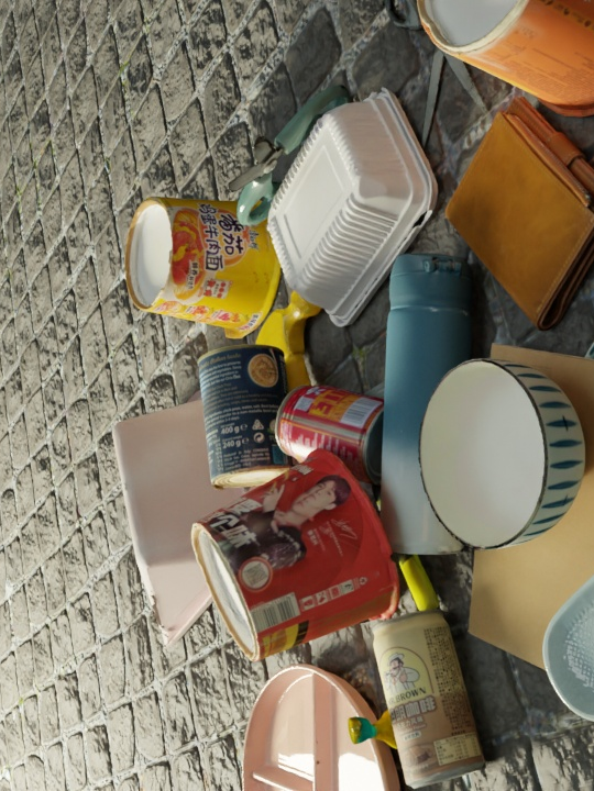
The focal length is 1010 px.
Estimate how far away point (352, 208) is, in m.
0.81
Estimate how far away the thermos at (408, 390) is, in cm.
74.1
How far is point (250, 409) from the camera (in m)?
0.83
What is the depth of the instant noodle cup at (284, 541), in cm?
73.5
